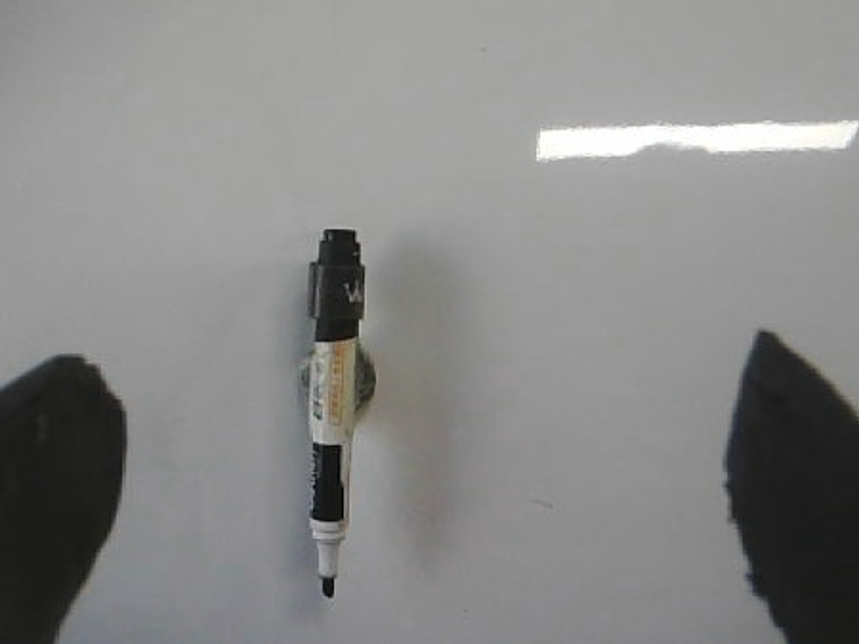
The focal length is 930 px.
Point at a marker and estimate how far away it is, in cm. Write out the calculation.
Location: (336, 276)
Opposite edges: (336, 230), (336, 576)
Apparent size = 576 - 230 = 346 px
True size ≈ 13.2 cm
Depth = focal length * true size / apparent size = 930 * 13.2 / 346 = 35.5 cm
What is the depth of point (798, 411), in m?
0.09
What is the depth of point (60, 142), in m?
0.39
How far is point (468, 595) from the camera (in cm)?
37.7
